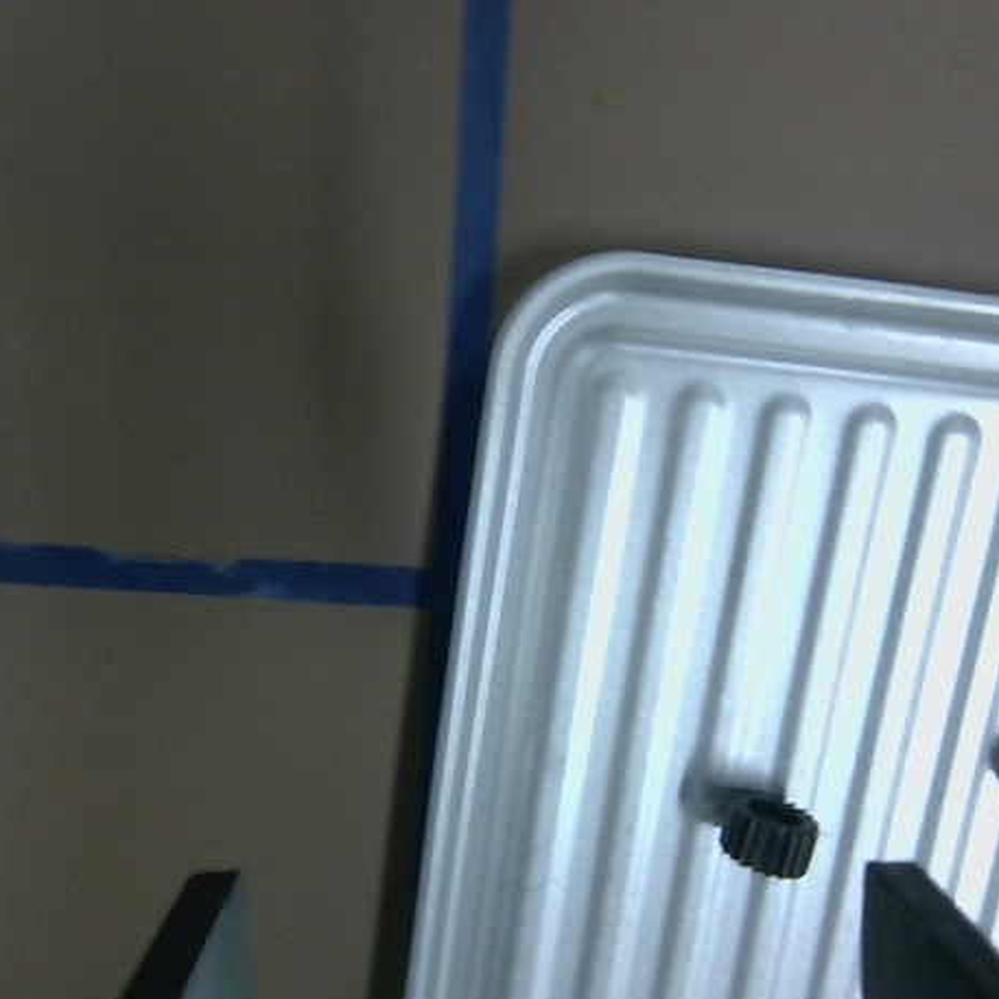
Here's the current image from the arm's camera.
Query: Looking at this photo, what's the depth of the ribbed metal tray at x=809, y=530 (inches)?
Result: approximately 9.4 in
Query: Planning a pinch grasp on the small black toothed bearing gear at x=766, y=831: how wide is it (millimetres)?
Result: approximately 20 mm
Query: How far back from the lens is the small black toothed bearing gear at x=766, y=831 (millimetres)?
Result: approximately 230 mm
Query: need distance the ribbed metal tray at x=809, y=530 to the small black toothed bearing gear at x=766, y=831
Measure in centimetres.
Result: approximately 7.0 cm
